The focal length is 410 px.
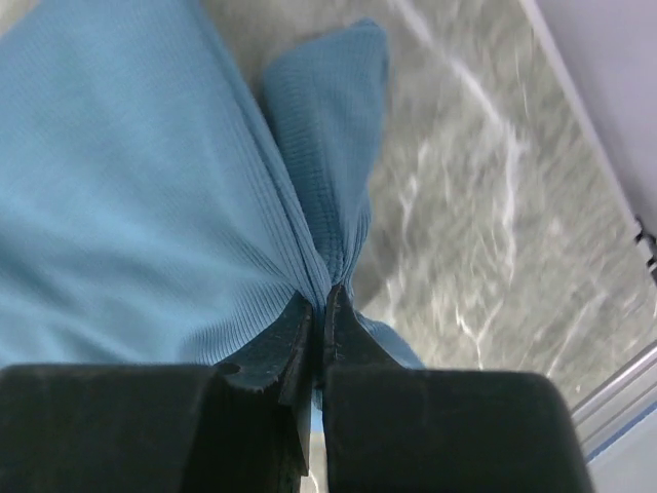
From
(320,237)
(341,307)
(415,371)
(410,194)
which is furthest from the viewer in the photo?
(410,194)

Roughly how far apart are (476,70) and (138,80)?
0.127 m

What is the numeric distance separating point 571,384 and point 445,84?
24.2cm

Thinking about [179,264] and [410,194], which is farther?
[410,194]

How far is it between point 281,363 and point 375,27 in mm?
122

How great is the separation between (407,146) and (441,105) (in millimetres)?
22

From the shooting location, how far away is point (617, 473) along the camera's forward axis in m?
0.380

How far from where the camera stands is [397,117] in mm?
163

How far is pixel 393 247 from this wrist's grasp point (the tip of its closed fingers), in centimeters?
5.5

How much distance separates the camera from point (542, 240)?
21.6 cm

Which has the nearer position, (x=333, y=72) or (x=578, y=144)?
(x=333, y=72)

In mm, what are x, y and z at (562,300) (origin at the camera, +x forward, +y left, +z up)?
(243, -136, -34)

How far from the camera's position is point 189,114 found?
0.131 m

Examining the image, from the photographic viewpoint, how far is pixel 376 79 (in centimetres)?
14.6

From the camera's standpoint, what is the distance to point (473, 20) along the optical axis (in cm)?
15.5

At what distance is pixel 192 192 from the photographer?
14.0 cm

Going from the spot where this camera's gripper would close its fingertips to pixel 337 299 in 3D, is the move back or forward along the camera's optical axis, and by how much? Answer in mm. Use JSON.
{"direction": "back", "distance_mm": 24}

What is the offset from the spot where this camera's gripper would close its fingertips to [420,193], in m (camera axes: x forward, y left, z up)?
(0.032, -0.043, 0.041)

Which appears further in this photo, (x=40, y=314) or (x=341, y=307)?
(x=40, y=314)

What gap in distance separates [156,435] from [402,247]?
168 mm

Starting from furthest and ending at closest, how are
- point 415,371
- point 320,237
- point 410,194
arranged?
1. point 410,194
2. point 320,237
3. point 415,371

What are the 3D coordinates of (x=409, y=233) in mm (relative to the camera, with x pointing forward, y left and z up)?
(189, -34, 5)

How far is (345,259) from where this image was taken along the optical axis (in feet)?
0.457

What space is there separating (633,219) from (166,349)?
0.259 metres

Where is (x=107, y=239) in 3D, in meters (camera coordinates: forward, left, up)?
(0.145, 0.083, 0.002)

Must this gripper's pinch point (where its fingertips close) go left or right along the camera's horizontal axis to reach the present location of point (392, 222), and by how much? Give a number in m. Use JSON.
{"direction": "right", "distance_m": 0.031}

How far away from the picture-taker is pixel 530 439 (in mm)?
30
